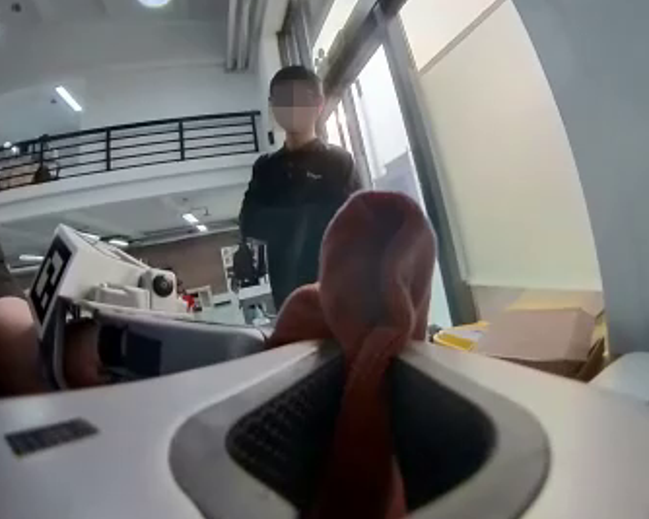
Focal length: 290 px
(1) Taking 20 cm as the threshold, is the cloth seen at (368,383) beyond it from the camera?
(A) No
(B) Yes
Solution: A
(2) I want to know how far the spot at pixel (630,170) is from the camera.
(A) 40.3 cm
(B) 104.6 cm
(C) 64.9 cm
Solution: A
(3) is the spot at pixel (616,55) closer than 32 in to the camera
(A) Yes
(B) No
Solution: A
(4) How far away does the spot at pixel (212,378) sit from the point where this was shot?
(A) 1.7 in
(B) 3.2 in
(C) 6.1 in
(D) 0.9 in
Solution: B
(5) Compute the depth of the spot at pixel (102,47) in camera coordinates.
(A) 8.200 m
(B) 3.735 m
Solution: B
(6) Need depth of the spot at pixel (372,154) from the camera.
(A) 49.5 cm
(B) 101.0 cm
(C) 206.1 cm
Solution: C
